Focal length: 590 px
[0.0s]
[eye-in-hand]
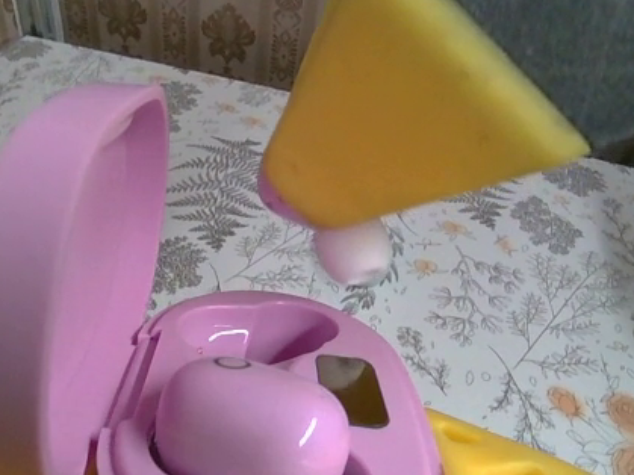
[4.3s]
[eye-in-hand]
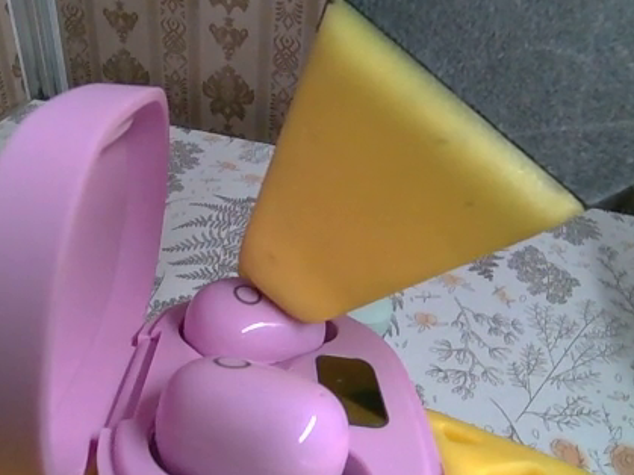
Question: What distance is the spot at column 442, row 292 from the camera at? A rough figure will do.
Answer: 500 mm

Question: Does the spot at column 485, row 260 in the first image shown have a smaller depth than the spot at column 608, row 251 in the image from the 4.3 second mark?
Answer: Yes

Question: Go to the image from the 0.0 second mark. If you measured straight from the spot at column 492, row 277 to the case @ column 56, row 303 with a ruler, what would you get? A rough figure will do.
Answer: 446 mm

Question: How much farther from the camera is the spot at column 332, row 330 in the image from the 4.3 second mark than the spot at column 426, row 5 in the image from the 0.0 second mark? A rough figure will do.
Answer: 29 mm

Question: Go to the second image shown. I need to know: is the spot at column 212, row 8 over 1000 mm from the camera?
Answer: No

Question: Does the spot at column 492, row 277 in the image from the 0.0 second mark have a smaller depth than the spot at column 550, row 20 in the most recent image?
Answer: No

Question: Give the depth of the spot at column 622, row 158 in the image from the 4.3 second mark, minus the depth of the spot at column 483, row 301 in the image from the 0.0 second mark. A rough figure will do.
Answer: -377 mm

